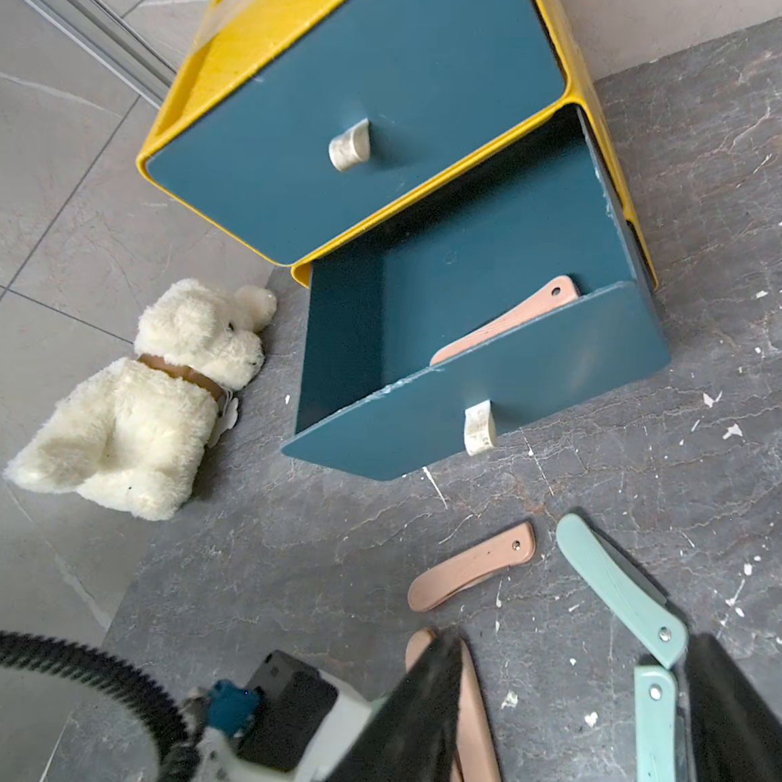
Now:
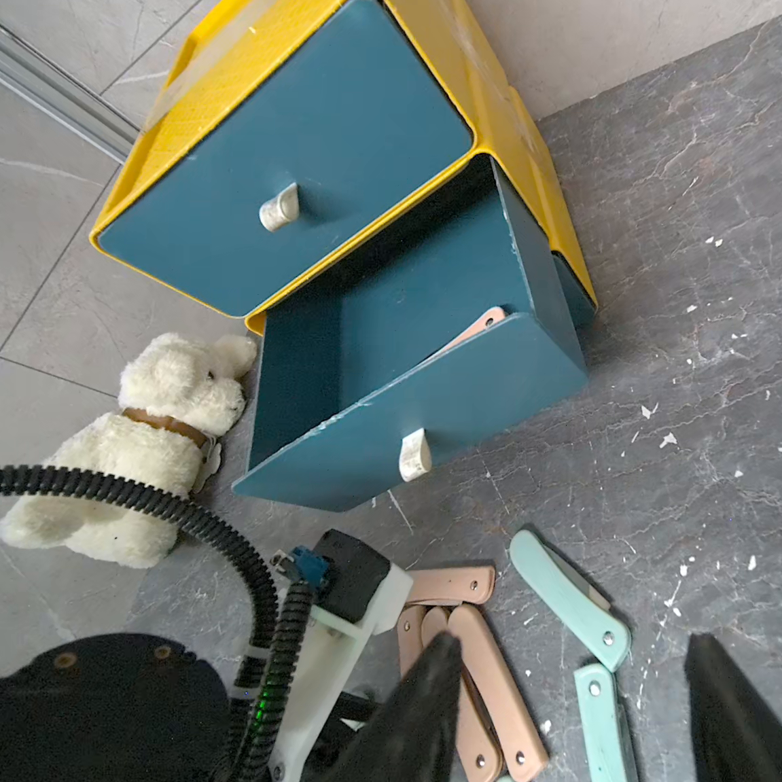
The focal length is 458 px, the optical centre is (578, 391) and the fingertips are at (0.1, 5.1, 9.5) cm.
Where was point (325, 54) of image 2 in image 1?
out of view
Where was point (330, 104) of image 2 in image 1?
[418, 29]
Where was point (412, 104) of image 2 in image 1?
[504, 40]
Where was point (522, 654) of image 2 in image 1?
[566, 642]
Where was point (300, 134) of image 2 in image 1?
[378, 64]
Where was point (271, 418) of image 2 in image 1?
[316, 377]
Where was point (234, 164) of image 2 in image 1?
[302, 91]
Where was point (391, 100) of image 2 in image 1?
[486, 31]
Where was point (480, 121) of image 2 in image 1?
[571, 68]
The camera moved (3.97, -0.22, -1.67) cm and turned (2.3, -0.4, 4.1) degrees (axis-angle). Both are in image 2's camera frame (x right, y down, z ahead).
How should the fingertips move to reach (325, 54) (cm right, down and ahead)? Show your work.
Same point in image 1: out of view, so can't triangulate
Depth ≈ 18.4 cm
Right of the camera ≈ -10.1 cm
Down from the camera ≈ -12.7 cm
From the fingertips = (right, down, depth) − fingertips = (-10.1, -12.7, 18.4) − (0.1, 5.1, 9.5) = (-10.2, -17.8, 8.9) cm
Between the fingers? no
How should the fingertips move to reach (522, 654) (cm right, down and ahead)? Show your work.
Same point in image 1: (566, 642)
Lens distortion: small
Corrected for the turn = (566, 642) rotated by (-2.3, 0.4, -4.1) degrees = (588, 667)
Shift in x = 588 − 522 = 66 px
Pixels from centre = 588 − 578 = 10 px
Depth = (focal length × move right − pixels from centre × move ahead) ÷ shift = (458 × 3.97 − 10 × (-1.67)) ÷ 66 = (1818.26 − (-16.7)) ÷ 66 = 1834.96 ÷ 66 = 27.8 cm
Right of the camera ≈ -3.4 cm
Down from the camera ≈ 14.8 cm
From the fingertips = (right, down, depth) − fingertips = (-3.4, 14.8, 27.8) − (0.1, 5.1, 9.5) = (-3.5, 9.7, 18.3) cm
Between the fingers? no
